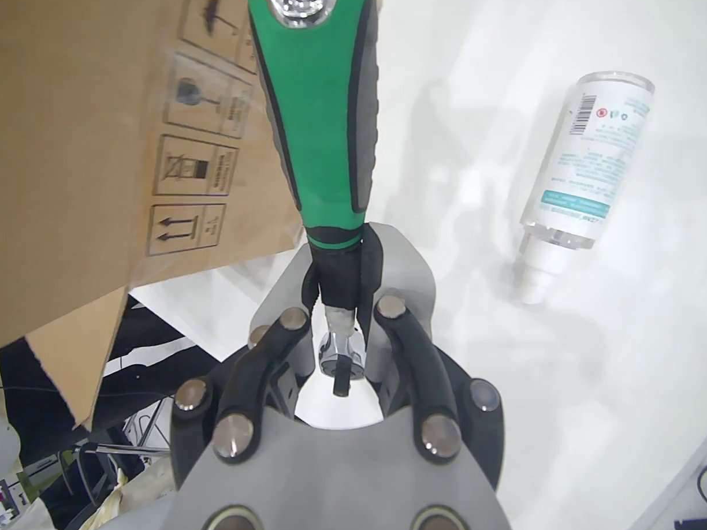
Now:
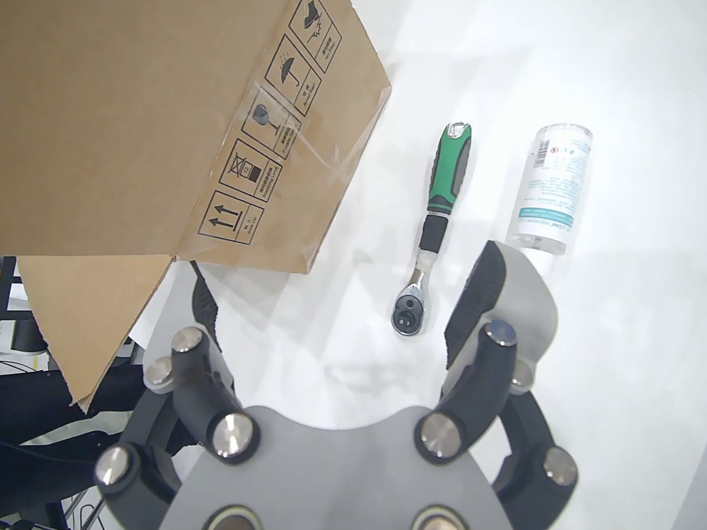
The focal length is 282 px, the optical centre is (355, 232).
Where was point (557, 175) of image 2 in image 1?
[600, 150]
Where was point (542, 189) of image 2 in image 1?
[576, 169]
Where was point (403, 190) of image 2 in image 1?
[399, 150]
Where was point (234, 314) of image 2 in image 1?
[231, 281]
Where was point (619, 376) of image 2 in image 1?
[627, 370]
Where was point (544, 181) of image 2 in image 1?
[581, 157]
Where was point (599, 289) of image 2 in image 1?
[623, 281]
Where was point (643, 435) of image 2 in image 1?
[640, 425]
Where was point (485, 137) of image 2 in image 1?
[506, 78]
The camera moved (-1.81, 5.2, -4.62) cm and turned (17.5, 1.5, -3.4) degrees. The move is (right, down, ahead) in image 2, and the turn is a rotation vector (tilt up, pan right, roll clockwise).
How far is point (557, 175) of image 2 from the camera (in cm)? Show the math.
Same point in image 1: (600, 150)
Lens distortion: too large to triangulate
Estimated depth ≈ 20.4 cm
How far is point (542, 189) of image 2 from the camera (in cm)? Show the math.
Same point in image 1: (576, 169)
Lens distortion: too large to triangulate
Estimated depth ≈ 20.7 cm
